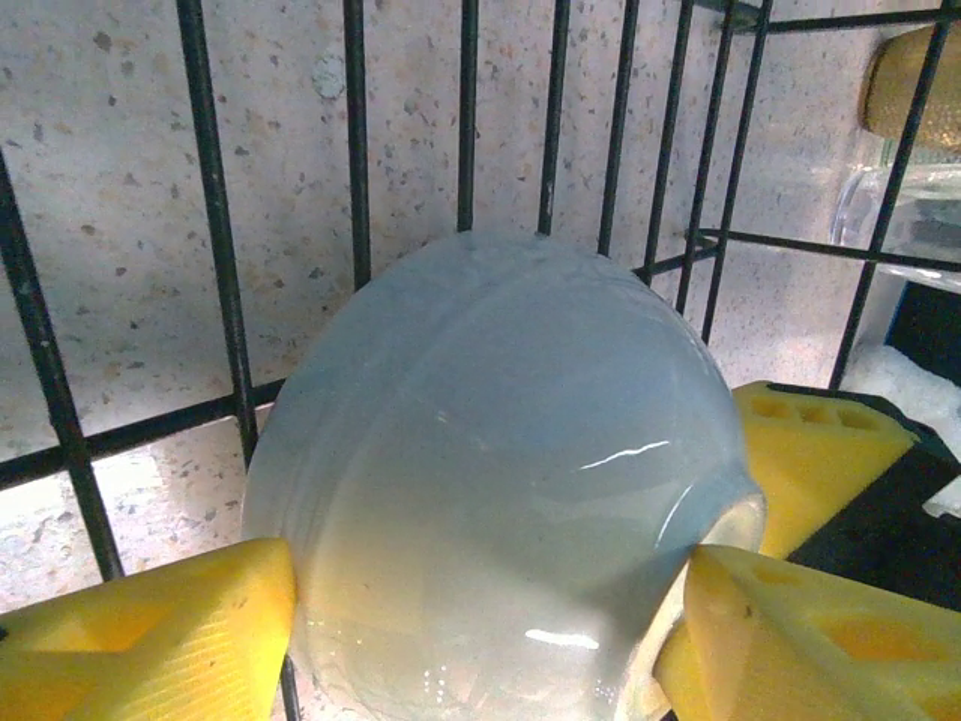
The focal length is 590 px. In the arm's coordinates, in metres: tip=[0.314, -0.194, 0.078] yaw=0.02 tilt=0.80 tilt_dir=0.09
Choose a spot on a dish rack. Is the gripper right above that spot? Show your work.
Dish rack: pixel (706, 247)
Where the gripper would land: (488, 574)
Offset right in the image ≈ 0.192 m
Offset up in the image ≈ 0.011 m
Image right, in the arm's axes = (cos(yaw), sin(yaw)) = (cos(0.02), sin(0.02)) = (1.000, 0.020)
Image up, in the arm's axes = (-sin(yaw), cos(yaw)) = (-0.020, 1.000)
Move = offset right × image right + offset up × image up = 0.192 × (1.000, 0.020) + 0.011 × (-0.020, 1.000) = (0.192, 0.015) m
New position = tip + move = (0.314, -0.194) + (0.192, 0.015) = (0.506, -0.179) m
Distance to move = √(0.192² + 0.015²) = 0.193 m
Lined up (within 0.02 m)? 0.193 ≥ 0.02, so no
